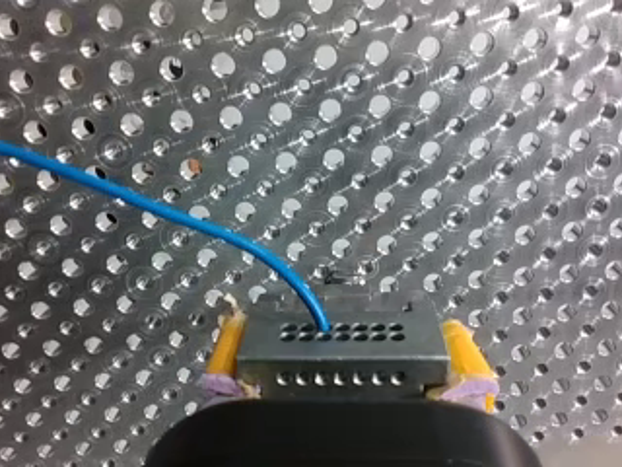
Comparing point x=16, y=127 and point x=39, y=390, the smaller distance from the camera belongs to point x=16, y=127.
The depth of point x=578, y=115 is 232 mm.
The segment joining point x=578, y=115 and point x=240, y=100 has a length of 135 mm.
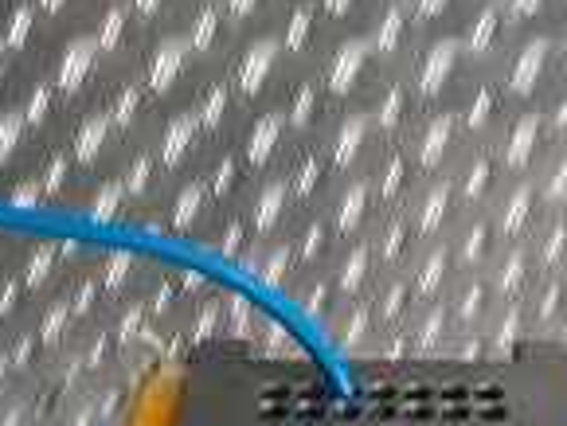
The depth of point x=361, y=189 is 278 mm.
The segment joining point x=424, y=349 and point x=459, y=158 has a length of 62 mm.
